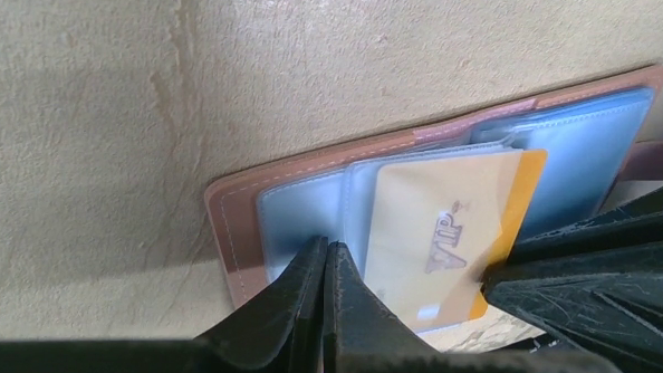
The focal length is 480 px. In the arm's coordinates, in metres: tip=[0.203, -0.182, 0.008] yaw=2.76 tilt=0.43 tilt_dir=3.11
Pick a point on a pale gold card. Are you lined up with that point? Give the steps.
Pale gold card: pixel (441, 235)
Spot straight below the gripper: (320, 237)
Gap right in the image ≈ 0.040 m
Gap up in the image ≈ -0.005 m
Image right, in the arm's axes = (cos(yaw), sin(yaw)) = (cos(2.76), sin(2.76)) = (-0.928, 0.372)
Image up, in the arm's axes = (-sin(yaw), cos(yaw)) = (-0.372, -0.928)
Move = gap right × image right + gap up × image up = 0.040 × (-0.928, 0.372) + (-0.005) × (-0.372, -0.928) = (-0.035, 0.020) m
Target = tip + move = (0.203, -0.182) + (-0.035, 0.020) = (0.168, -0.162) m
Distance to move = √((-0.035)² + 0.020²) = 0.040 m
Lined up (within 0.02 m)? 0.040 ≥ 0.02, so no
